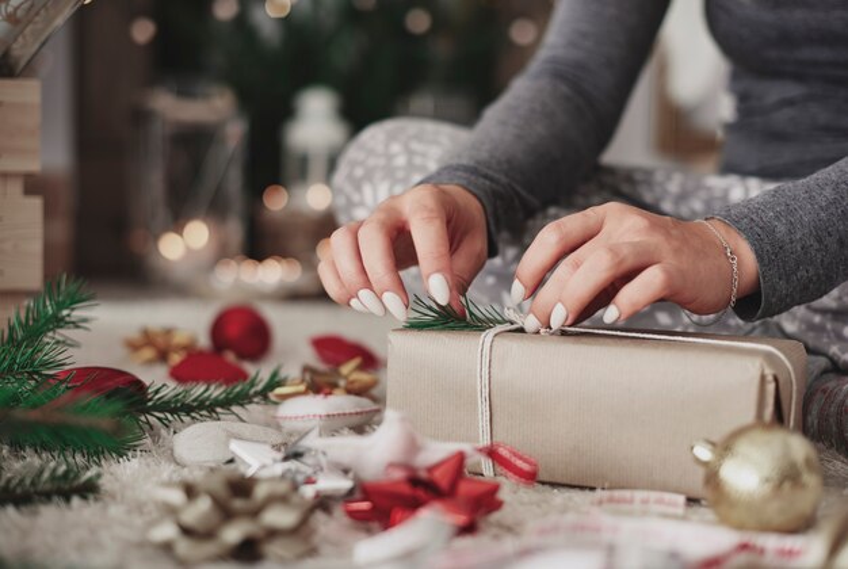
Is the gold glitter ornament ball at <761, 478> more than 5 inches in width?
Nope.
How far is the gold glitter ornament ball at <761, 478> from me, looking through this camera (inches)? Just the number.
30.1
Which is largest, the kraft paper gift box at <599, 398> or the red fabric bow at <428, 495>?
kraft paper gift box
